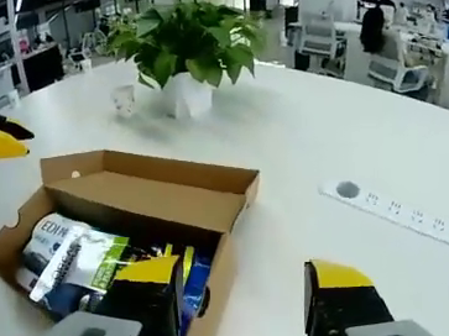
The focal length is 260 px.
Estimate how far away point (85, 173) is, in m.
0.397
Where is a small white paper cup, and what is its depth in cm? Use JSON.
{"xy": [123, 100], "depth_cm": 67.5}
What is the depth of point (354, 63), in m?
2.771
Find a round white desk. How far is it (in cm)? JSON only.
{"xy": [428, 292], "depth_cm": 22.1}
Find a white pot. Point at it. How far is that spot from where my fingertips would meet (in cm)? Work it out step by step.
Where the fingertips would meet: at (264, 247), depth ≈ 12.8 cm
White pot: at (189, 98), depth ≈ 64.6 cm
Ahead = object depth − fingertip depth = 64.6 − 12.8 = 51.8 cm
Right of the fingertips ≈ -14.6 cm
Down from the fingertips ≈ -16.3 cm
Straight-line distance = √(ahead² + right² + down²) = √(51.8² + (-14.6)² + (-16.3)²) = 56.2 cm
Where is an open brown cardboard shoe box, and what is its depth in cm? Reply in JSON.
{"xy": [125, 205], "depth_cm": 27.8}
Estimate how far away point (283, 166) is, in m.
0.474
